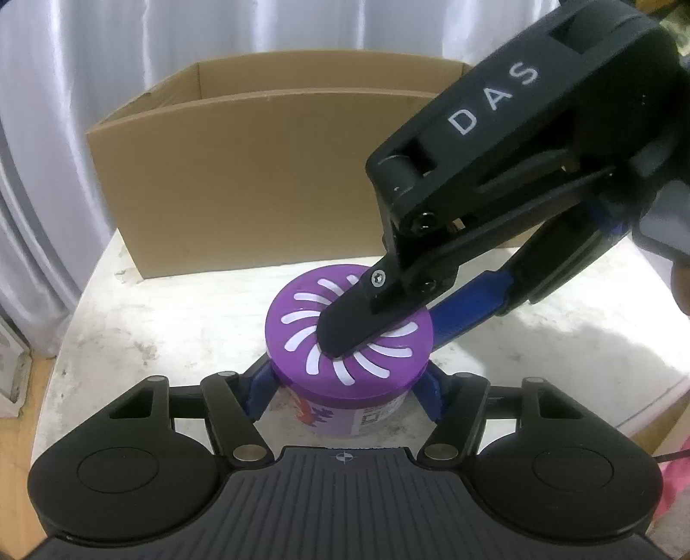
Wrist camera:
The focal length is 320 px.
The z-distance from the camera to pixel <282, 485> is 5.1 centimetres.
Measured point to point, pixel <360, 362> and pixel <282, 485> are 6.1 centimetres apart.
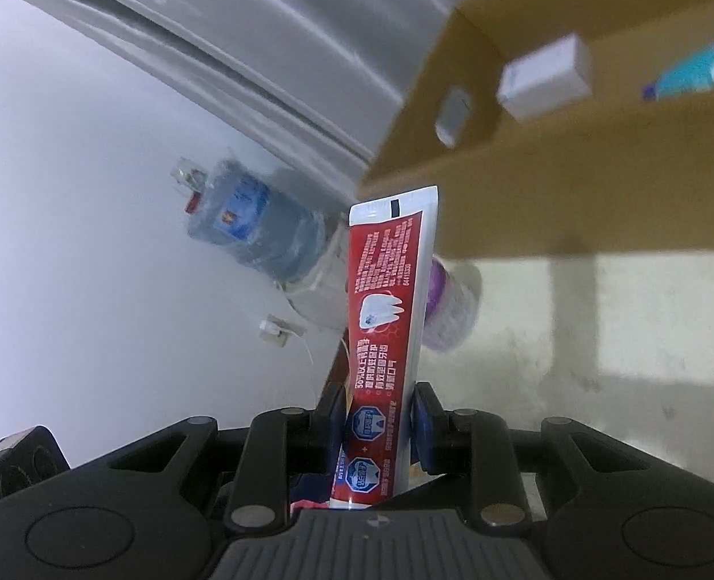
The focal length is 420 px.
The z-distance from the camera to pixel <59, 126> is 99.7 centimetres.
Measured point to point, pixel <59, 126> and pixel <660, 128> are 141.0 centimetres apart.
